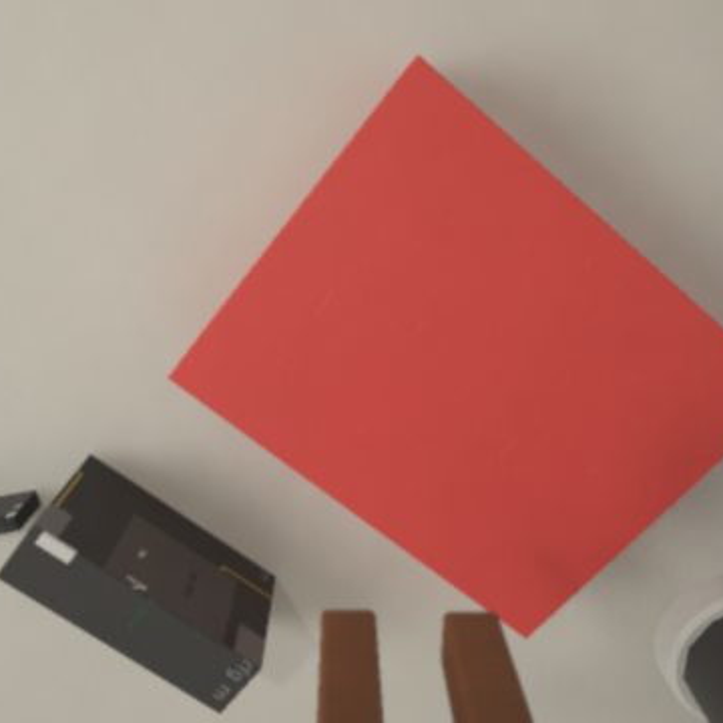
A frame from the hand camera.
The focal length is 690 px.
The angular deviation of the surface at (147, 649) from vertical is 90 deg.
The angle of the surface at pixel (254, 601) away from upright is 0 deg.
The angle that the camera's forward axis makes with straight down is 18 deg.
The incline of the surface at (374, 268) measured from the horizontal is 0 deg.
